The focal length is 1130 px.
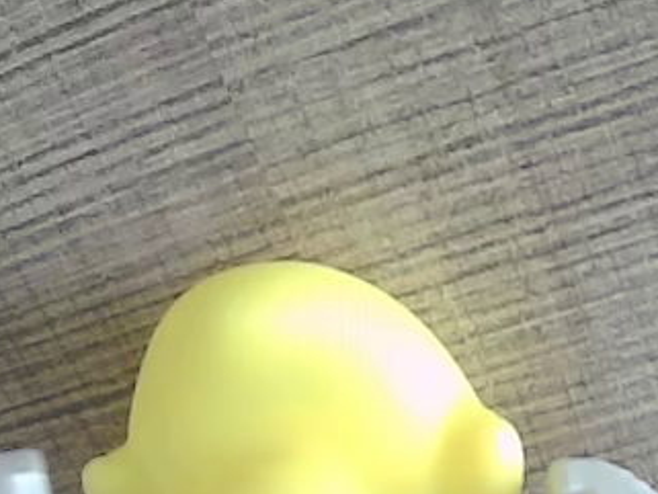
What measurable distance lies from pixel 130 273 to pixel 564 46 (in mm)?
46

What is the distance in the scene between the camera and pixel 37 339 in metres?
0.11

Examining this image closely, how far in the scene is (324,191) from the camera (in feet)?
0.33

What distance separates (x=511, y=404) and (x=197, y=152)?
3.9 centimetres

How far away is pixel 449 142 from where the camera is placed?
98 mm

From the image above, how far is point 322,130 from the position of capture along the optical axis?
3.91 inches

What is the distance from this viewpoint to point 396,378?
3.65 inches

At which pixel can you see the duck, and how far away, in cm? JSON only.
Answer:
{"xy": [300, 468], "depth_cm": 8.8}

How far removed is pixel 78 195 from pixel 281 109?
2.2 cm

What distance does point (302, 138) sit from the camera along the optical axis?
0.327 feet

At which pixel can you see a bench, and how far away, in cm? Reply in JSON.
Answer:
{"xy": [536, 7], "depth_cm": 9.2}

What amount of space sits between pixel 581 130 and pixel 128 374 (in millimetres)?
51

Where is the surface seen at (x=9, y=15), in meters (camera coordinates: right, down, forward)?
(-0.030, -0.021, 0.098)

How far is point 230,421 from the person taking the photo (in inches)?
3.55

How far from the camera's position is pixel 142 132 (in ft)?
0.33

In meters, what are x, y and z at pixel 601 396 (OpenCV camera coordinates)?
(0.026, 0.015, 0.106)
